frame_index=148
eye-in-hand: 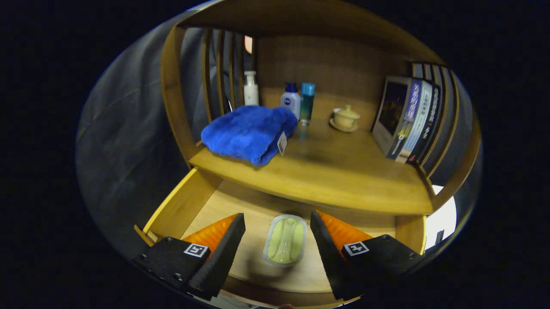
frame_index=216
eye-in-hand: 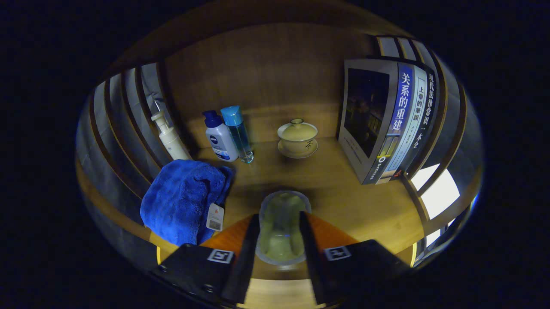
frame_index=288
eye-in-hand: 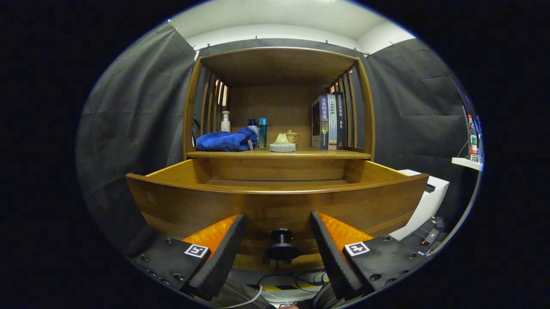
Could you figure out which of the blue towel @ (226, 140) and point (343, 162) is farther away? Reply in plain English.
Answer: Of the blue towel @ (226, 140) and point (343, 162), the more remote from the camera is point (343, 162).
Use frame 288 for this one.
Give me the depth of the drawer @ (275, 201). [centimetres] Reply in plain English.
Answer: The drawer @ (275, 201) is at a depth of 14.7 centimetres.
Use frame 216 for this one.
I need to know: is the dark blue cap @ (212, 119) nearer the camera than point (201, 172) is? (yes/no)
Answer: no
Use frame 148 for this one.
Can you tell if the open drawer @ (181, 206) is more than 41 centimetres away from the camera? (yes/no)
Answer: no
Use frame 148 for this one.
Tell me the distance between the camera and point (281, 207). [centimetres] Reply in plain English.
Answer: Measured from the camera, point (281, 207) is 29.9 centimetres away.
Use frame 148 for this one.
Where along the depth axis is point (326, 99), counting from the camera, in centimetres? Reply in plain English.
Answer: From the lens, point (326, 99) is about 41.7 centimetres away.
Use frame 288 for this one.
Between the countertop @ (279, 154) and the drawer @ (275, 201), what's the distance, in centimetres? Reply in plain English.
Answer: The Euclidean distance from the countertop @ (279, 154) to the drawer @ (275, 201) measures 22.8 centimetres.
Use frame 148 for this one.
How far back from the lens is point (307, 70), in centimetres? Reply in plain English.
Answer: Along the camera's viewing axis, point (307, 70) is 36.6 centimetres out.
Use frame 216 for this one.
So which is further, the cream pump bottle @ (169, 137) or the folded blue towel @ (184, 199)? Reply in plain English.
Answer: Of the cream pump bottle @ (169, 137) and the folded blue towel @ (184, 199), the one farther from the camera is the cream pump bottle.
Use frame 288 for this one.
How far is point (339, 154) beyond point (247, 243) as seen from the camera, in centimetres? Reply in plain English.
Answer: Point (339, 154) sits deeper in the scene than point (247, 243), by 21.2 centimetres.
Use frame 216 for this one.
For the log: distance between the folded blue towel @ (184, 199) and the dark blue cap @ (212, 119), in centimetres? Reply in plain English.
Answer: Measured in 3D, the distance from the folded blue towel @ (184, 199) to the dark blue cap @ (212, 119) is 18.6 centimetres.
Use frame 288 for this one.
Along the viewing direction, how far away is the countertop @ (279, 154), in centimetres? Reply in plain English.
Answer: From the look of it, the countertop @ (279, 154) is 36.4 centimetres from the camera.
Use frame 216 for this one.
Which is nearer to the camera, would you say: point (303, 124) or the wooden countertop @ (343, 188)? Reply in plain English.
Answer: When point (303, 124) and the wooden countertop @ (343, 188) are compared by distance to the camera, the closer is the wooden countertop @ (343, 188).
